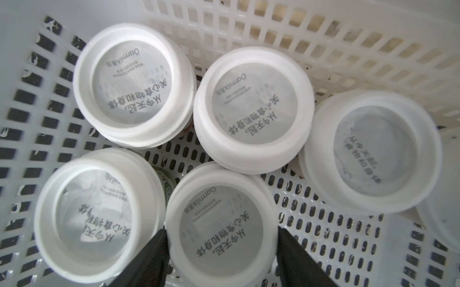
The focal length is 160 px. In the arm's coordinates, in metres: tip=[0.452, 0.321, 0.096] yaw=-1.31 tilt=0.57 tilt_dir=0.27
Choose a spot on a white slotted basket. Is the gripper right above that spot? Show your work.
White slotted basket: pixel (360, 44)
Where the gripper would land: (223, 237)
Offset right in the image ≈ 0.079 m
Offset up in the image ≈ 0.106 m
Image right, in the arm's axes = (cos(yaw), sin(yaw)) = (cos(-1.31), sin(-1.31)) = (0.258, -0.966)
Image up, in the arm's axes = (-sin(yaw), cos(yaw)) = (0.966, 0.258)
Move = offset right × image right + offset up × image up = 0.079 × (0.258, -0.966) + 0.106 × (0.966, 0.258) = (0.123, -0.049) m
New position = tip + move = (0.452, 0.321) + (0.123, -0.049) = (0.575, 0.272) m
Distance to move = √(0.123² + (-0.049)²) = 0.132 m
Lined up (within 0.02 m)? 0.132 ≥ 0.02, so no
